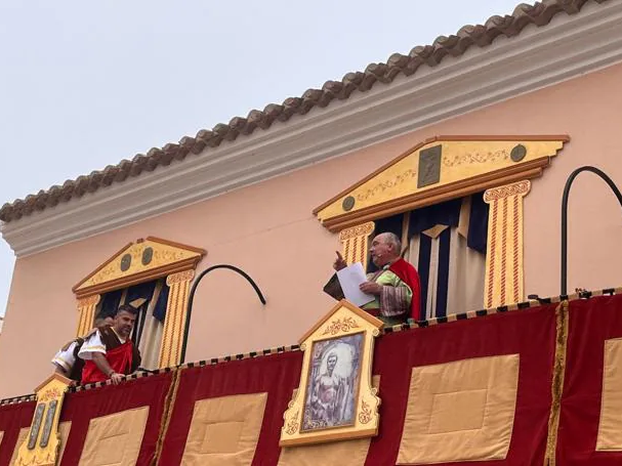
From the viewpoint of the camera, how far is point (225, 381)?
8.43m

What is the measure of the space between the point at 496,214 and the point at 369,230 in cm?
125

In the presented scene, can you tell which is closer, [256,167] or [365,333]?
[365,333]

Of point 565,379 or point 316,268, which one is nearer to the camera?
point 565,379

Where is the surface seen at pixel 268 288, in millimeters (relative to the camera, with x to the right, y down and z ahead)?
(-372, 490, 10163)

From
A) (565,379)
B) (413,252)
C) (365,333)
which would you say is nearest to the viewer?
(565,379)

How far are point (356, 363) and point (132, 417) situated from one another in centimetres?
223

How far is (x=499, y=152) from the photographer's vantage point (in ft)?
29.2

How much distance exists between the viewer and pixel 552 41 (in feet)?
28.6

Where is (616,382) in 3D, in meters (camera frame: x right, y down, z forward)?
(1.67, 0.82, 6.28)

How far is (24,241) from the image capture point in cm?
1286

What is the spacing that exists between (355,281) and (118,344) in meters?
2.81

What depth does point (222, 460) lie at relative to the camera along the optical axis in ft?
26.6

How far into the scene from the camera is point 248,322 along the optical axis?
1023 cm

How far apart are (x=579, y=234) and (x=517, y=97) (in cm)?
138

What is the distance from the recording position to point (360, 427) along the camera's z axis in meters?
7.35

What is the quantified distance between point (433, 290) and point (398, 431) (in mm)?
1998

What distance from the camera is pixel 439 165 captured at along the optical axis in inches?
364

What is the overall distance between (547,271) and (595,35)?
5.96ft

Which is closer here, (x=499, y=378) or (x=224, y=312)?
(x=499, y=378)

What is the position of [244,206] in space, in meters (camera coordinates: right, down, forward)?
(-0.63, -0.25, 10.84)

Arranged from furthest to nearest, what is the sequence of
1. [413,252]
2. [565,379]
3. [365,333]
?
[413,252] > [365,333] > [565,379]

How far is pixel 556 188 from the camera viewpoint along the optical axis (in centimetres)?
848
